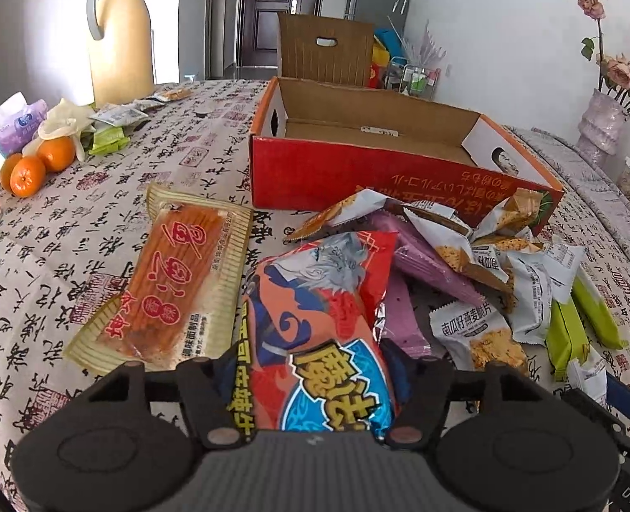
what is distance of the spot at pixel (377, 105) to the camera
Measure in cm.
Depth: 41.4 cm.
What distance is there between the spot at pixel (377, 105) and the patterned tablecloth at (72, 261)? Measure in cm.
Roughly 42.5 cm.
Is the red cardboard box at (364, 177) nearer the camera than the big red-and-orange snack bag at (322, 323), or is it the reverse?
Closer: the big red-and-orange snack bag
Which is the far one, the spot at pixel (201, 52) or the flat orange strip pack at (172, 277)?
My answer is the spot at pixel (201, 52).
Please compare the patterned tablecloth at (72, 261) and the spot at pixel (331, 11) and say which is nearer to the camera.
I'd say the patterned tablecloth at (72, 261).
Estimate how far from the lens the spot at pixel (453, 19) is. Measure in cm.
Estimated at 145.1 cm.
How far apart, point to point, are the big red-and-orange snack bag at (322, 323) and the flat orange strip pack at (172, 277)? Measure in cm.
The distance is about 11.4 cm.
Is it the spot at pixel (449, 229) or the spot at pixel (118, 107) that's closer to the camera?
That would be the spot at pixel (449, 229).
